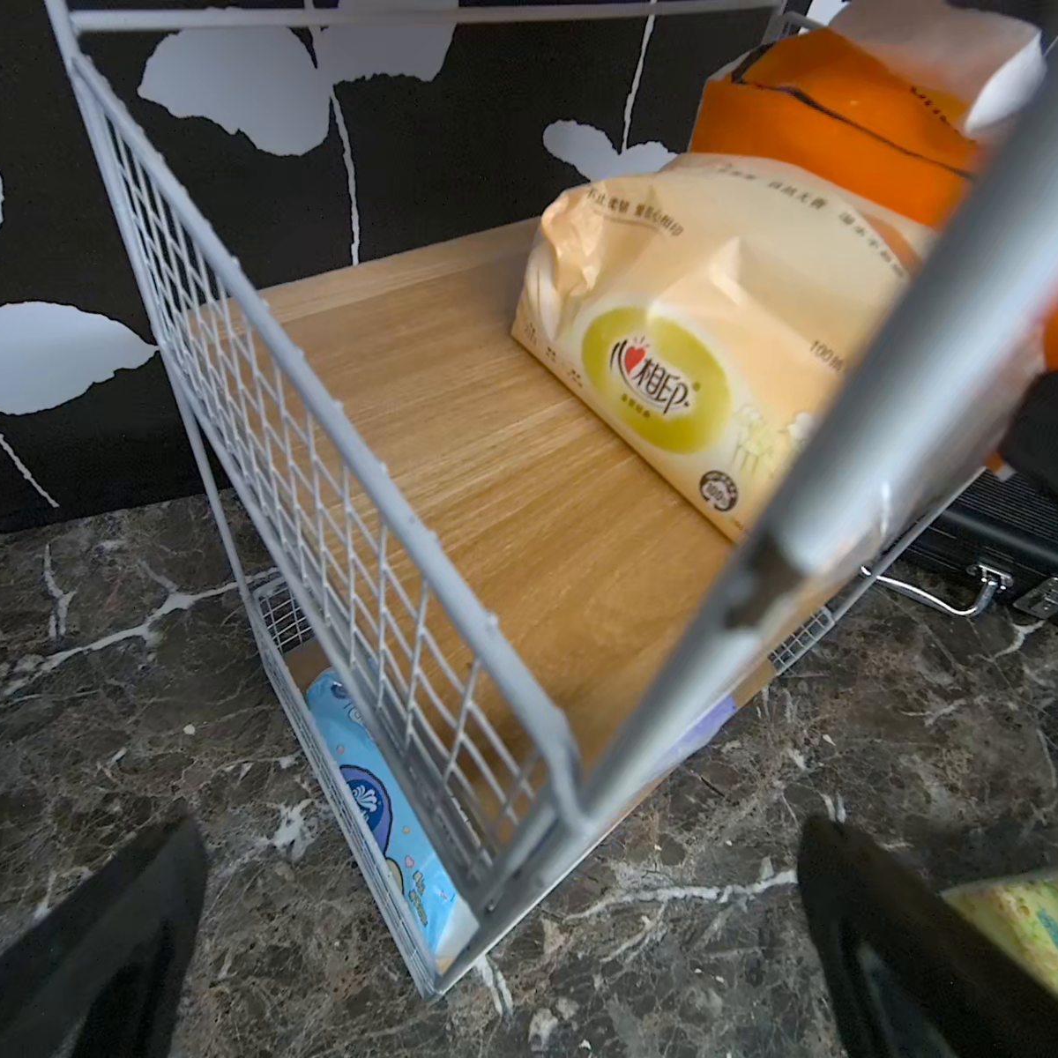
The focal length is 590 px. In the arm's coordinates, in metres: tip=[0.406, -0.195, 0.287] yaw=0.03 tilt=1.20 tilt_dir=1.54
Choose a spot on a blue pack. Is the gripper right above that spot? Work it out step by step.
Blue pack: at (413, 865)
Where the gripper would land: (430, 996)
Error right in the picture ~ -0.014 m
Error up in the picture ~ 0.044 m
Picture right, in the arm's axes = (cos(yaw), sin(yaw)) = (cos(0.03), sin(0.03)) = (1.000, 0.030)
Picture up, in the arm's axes = (-sin(yaw), cos(yaw)) = (-0.030, 1.000)
Move = error right * picture right + error up * picture up = -0.014 * (1.000, 0.030) + 0.044 * (-0.030, 1.000) = (-0.015, 0.044) m
Goal = tip + move = (0.406, -0.195) + (-0.015, 0.044) = (0.391, -0.151) m
Length of the move = sqrt((-0.015)**2 + 0.044**2) = 0.046 m
Lined up (within 0.02 m)? 0.046 >= 0.02, so no
